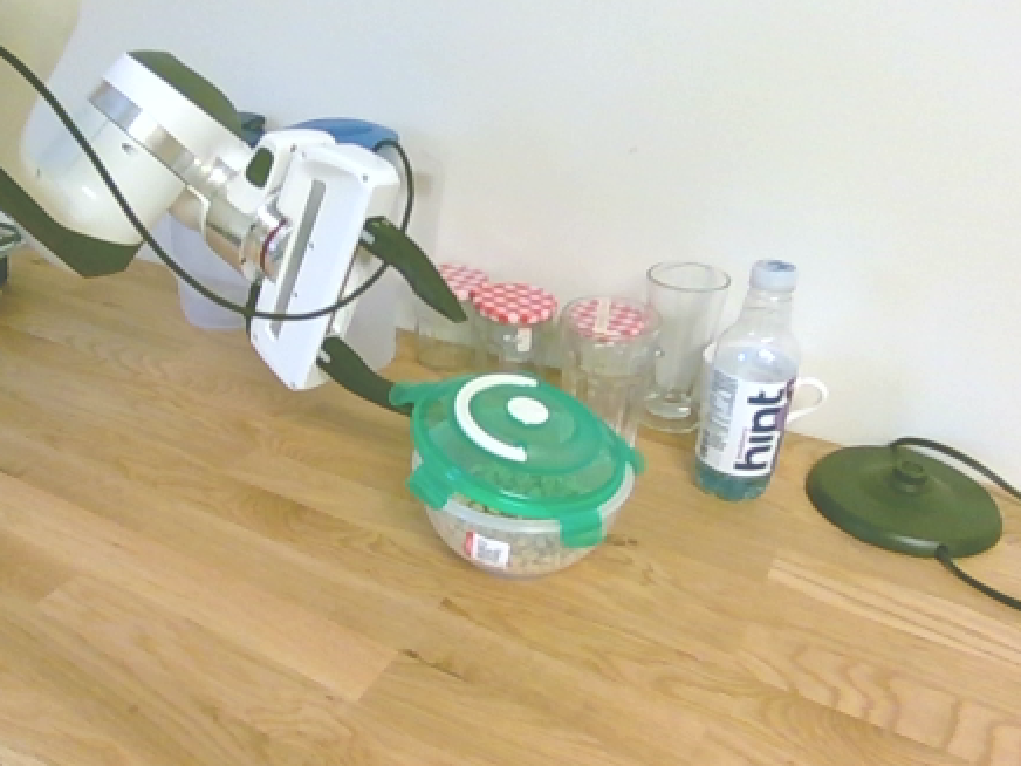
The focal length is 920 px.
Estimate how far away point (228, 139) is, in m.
0.710
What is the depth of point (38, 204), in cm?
60.4
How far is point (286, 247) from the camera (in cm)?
71.9
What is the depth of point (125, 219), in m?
0.672
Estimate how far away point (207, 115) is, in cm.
67.2
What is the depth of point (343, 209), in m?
0.673
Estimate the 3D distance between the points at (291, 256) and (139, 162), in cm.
13.2
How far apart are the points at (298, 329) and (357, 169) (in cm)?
14.4
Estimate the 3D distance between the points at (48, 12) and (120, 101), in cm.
17.4
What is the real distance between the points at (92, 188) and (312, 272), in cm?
16.9
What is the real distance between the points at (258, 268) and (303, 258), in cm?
4.9
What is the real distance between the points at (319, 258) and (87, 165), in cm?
17.7
